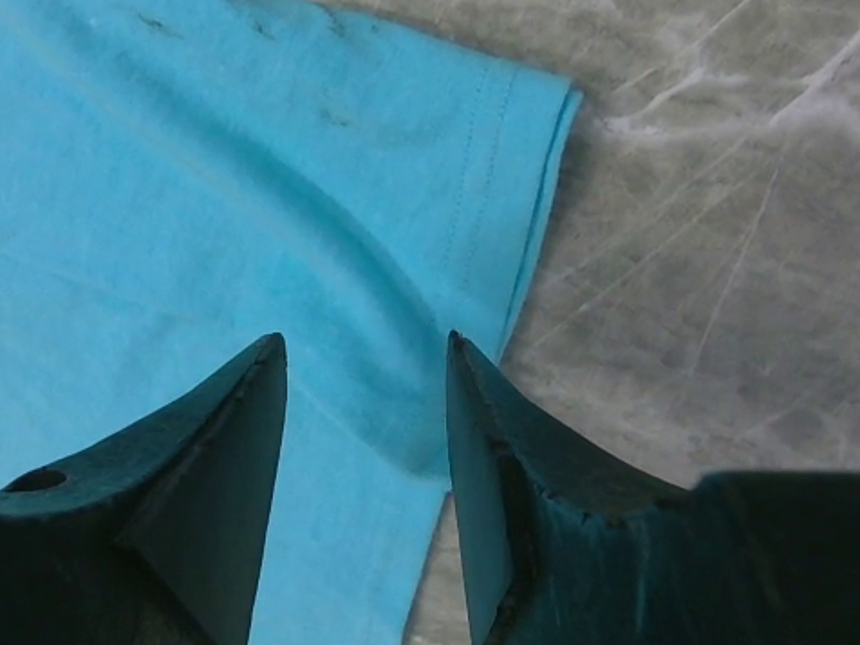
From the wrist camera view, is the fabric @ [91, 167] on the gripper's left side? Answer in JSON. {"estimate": true}
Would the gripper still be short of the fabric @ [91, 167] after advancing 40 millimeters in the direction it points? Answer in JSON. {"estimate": true}
